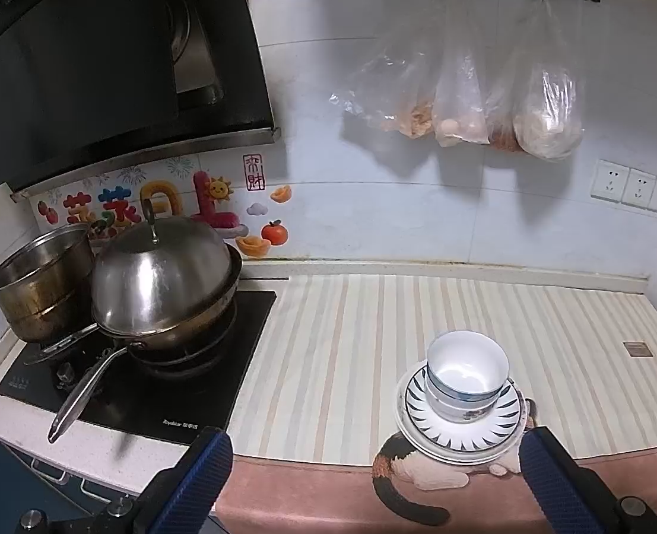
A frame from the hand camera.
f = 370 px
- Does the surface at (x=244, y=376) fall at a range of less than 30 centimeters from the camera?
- No.
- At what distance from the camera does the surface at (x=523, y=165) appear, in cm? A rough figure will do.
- 67 centimeters.
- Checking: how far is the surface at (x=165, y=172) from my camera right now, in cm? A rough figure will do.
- 79 centimeters.
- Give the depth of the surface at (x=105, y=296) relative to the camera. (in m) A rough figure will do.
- 0.54 meters.
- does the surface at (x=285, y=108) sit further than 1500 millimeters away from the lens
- No.
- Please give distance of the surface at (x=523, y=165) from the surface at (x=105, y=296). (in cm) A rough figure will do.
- 83 centimeters.
